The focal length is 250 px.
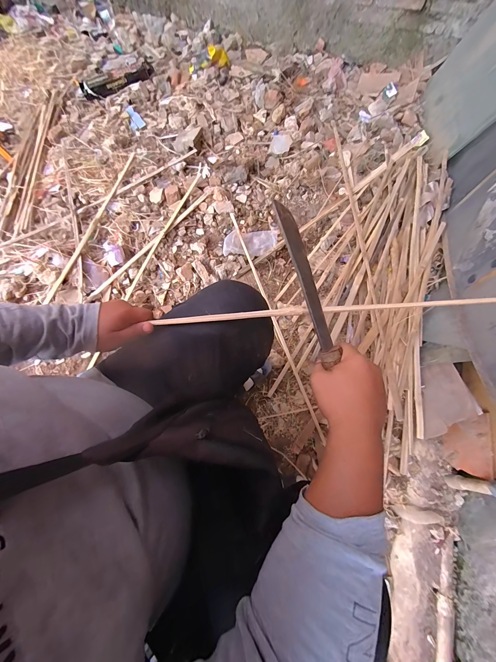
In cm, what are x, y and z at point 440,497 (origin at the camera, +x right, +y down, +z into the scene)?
(49.4, 42.8, 63.2)

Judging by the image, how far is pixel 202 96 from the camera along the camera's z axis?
1.270 meters

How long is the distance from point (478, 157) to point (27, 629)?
1.486 m

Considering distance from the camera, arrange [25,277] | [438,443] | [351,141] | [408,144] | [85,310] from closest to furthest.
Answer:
[85,310], [438,443], [25,277], [408,144], [351,141]

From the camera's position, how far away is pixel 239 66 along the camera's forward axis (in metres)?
1.409

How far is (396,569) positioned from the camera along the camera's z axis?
1.974 ft

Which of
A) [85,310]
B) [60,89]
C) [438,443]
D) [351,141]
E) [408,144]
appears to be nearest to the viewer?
[85,310]

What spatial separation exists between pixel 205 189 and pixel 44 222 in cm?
66.4

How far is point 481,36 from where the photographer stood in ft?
3.428

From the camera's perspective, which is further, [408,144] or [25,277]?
[408,144]

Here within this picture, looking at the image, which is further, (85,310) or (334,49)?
(334,49)

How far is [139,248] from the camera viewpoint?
94.7cm

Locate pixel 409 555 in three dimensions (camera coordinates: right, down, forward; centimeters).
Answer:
(39.5, 54.7, 60.0)

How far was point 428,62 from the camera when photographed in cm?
126.2

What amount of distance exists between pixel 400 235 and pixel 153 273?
2.974 ft

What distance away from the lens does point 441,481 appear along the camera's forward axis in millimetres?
646

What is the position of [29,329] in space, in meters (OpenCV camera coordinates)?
(-0.300, -0.002, 0.338)

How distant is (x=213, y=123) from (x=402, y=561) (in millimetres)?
1764

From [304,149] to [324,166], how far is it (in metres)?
0.129

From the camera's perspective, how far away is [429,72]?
1.268 meters

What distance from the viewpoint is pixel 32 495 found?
17.6cm

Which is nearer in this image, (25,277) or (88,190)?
(25,277)

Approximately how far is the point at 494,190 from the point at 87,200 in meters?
1.433
